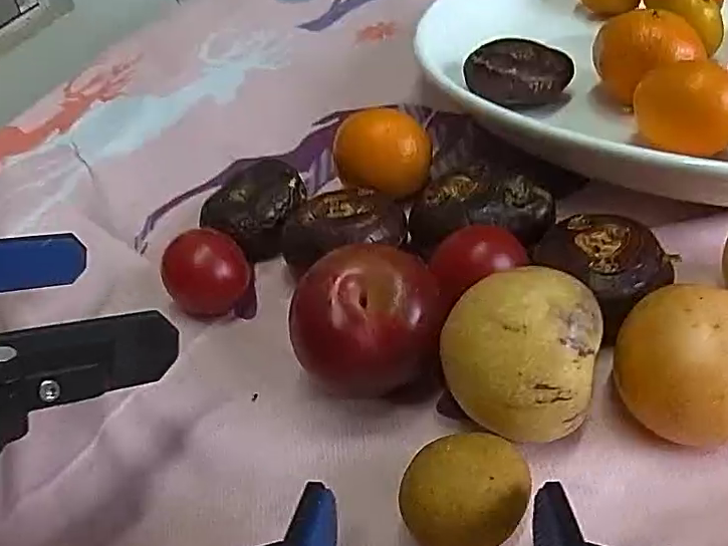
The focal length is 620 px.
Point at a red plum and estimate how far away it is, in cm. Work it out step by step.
Position in the image: (366, 320)
Opposite edges: (345, 397), (383, 245)
Apparent span = √((383 − 345)² + (397 − 245)²) = 157 px
Actual span ≈ 3.9 cm
Depth = focal length × actual span ÷ apparent span = 620 × 3.9 ÷ 157 = 15.4 cm
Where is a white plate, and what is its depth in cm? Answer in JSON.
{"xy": [464, 32], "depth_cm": 27.8}
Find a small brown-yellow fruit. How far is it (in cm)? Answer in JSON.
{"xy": [464, 494], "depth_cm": 12.3}
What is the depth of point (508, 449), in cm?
13.1
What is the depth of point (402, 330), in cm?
14.8
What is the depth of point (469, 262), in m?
0.165
